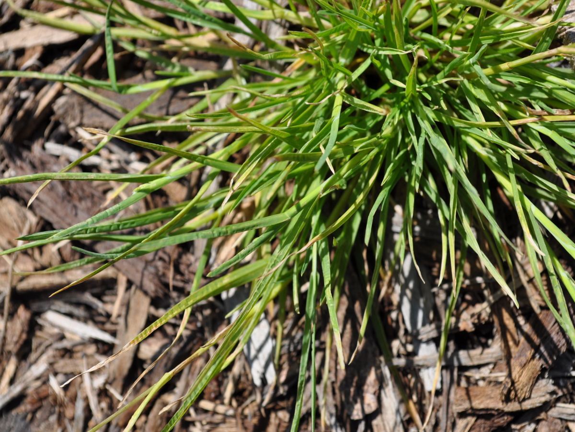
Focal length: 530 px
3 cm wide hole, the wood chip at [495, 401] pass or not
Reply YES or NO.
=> YES.
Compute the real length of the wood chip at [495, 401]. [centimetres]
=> 5
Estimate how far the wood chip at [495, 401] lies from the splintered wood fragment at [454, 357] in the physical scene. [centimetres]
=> 3
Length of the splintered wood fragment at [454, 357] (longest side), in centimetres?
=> 5
